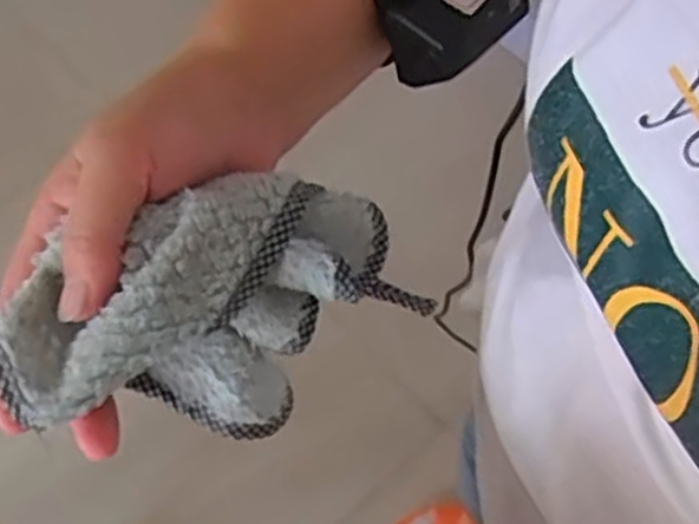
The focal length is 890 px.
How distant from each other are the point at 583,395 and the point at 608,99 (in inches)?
5.29

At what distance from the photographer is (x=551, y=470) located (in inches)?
14.28

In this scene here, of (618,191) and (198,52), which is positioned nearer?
(618,191)

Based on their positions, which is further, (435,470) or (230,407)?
(435,470)

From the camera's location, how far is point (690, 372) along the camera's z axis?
0.778ft

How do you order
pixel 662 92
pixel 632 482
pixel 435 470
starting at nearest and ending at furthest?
pixel 662 92, pixel 632 482, pixel 435 470

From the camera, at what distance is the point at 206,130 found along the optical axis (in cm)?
31.7

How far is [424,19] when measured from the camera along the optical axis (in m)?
0.349

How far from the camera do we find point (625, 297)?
0.255m

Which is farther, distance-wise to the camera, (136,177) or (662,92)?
(136,177)

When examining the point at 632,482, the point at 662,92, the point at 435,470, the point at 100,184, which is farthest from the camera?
the point at 435,470

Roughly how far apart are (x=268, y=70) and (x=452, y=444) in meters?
1.146

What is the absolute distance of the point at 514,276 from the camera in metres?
0.409

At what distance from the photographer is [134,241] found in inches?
11.99

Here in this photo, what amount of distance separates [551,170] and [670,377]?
7.1cm

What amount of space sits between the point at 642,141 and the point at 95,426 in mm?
204

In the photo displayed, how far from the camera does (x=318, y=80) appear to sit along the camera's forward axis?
369mm

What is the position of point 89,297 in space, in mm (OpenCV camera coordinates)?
(-87, 12, 297)

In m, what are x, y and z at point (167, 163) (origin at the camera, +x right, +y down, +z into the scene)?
(-0.063, -0.034, 0.308)

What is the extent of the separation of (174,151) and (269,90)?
0.198ft

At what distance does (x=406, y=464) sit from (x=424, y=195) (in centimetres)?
42.5

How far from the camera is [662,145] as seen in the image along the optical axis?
0.763 ft

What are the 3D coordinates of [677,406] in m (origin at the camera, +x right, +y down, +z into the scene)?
(0.093, 0.041, 0.249)
